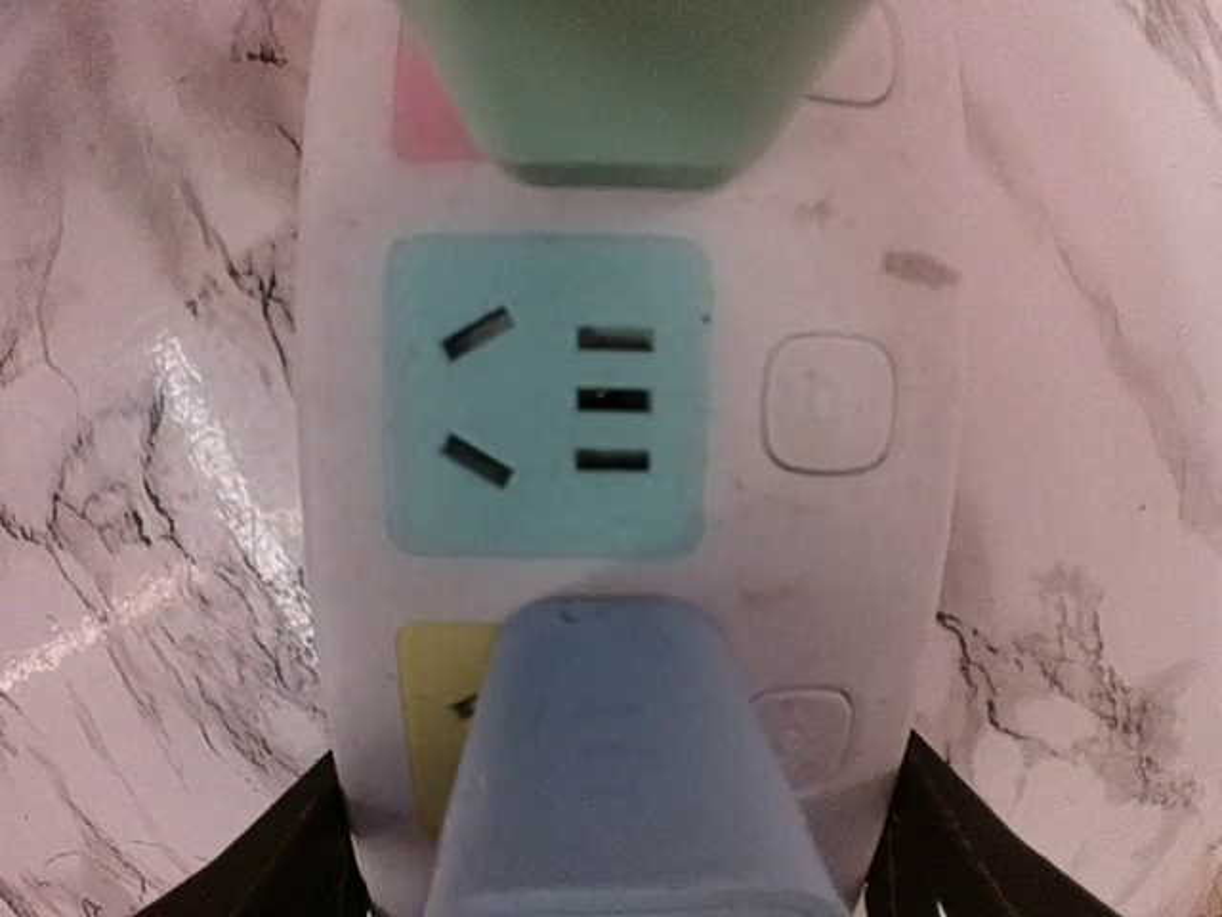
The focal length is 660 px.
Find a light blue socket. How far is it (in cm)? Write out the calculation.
Pixel: (548, 396)
Edge pixels: (543, 559), (549, 234)
Apparent size = sqrt((549 - 543)^2 + (559 - 234)^2) = 325 px
True size: about 3.3 cm
Distance from the camera = focal length * true size / apparent size = 660 * 3.3 / 325 = 6.7 cm
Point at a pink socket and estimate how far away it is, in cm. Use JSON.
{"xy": [422, 119], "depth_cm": 6.1}
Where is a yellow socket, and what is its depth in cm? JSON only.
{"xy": [436, 707], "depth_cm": 7.1}
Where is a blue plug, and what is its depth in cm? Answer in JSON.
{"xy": [611, 707], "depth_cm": 5.6}
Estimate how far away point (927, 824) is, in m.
0.065
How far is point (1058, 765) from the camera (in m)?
0.113
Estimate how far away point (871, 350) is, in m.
0.066
